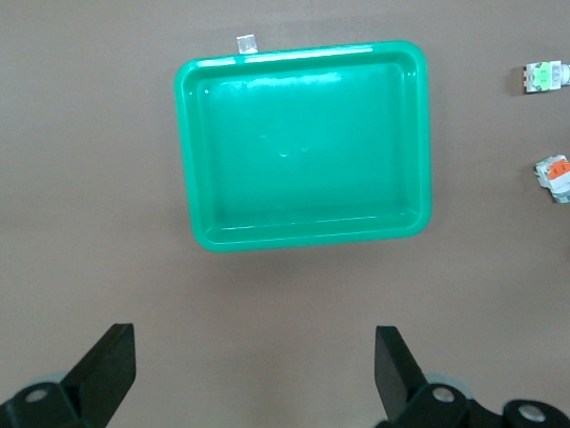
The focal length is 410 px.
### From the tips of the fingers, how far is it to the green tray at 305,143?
~42.5 centimeters.

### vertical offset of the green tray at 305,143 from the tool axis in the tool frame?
7.7 centimeters up.

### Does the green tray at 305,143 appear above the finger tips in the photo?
Yes.

